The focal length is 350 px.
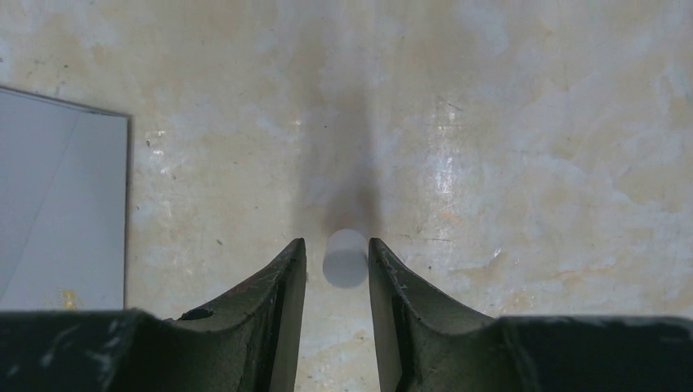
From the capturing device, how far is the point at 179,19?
0.139 m

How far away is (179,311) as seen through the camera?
0.183 m

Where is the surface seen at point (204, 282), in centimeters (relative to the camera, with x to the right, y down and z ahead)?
(-7.1, 4.2, 17.6)

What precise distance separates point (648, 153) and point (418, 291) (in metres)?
0.134

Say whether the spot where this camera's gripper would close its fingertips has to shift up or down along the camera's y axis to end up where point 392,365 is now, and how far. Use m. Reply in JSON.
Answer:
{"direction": "down", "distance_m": 0.018}

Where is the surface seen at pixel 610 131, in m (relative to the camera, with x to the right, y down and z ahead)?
(0.112, -0.028, 0.148)

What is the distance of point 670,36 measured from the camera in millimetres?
136

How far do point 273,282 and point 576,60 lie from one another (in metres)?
0.143

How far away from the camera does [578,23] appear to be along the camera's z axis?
135 millimetres

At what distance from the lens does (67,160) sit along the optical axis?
157mm

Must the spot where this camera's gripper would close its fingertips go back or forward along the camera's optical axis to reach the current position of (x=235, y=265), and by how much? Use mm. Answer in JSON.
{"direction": "forward", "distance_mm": 24}

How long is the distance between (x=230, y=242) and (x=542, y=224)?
146 mm

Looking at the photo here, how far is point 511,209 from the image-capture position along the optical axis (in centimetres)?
16.0

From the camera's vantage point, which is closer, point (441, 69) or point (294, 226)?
point (441, 69)

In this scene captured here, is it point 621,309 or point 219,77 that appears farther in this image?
point 621,309

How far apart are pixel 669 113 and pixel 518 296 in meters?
0.101

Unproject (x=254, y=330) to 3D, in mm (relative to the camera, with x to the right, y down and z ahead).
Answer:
(-16, 23, 63)

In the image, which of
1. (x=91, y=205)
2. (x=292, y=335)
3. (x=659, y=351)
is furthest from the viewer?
(x=91, y=205)

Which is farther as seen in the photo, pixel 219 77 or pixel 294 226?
pixel 294 226

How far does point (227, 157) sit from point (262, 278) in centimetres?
7.6

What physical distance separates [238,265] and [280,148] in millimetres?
63

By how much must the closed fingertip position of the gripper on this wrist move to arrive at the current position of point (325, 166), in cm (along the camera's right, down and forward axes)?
(-0.5, -3.5, 0.7)

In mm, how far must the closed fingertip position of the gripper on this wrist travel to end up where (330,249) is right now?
5

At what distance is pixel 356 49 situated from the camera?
14.0cm

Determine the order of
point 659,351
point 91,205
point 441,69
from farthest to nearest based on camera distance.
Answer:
point 91,205 > point 441,69 > point 659,351

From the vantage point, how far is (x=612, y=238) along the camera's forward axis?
6.41 inches

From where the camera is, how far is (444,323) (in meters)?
0.067
